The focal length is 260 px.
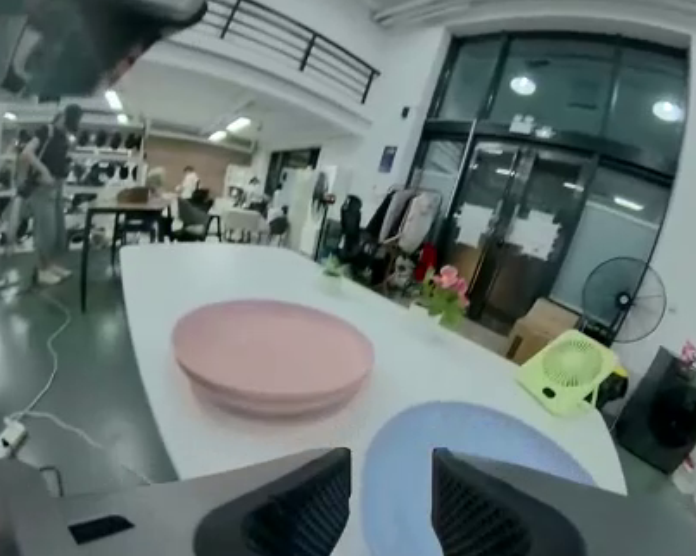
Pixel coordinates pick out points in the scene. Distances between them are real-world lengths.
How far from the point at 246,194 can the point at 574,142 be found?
785.7cm

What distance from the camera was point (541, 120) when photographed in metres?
2.865

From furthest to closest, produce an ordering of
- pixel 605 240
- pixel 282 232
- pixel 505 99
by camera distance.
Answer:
pixel 282 232
pixel 505 99
pixel 605 240

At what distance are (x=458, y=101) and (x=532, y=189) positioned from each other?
2135mm

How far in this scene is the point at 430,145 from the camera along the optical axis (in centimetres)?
430.9

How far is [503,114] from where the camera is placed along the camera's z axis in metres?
3.307

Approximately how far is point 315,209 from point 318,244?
1.025 m

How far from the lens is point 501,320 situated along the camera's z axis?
3.214 m

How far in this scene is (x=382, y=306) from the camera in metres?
0.687

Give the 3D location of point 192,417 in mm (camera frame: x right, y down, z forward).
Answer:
(-170, 139, 240)

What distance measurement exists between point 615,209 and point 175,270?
390.6cm

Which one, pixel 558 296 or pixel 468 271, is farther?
pixel 468 271

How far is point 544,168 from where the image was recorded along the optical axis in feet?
9.259

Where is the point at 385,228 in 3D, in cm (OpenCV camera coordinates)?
(58.0, -77.8, 410.3)

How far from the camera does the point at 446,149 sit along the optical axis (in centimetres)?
407.1

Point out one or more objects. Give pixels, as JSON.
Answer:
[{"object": "blue plate", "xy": [475, 432]}, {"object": "pink plate", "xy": [273, 353]}]

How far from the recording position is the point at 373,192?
15.715ft

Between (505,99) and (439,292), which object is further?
(505,99)
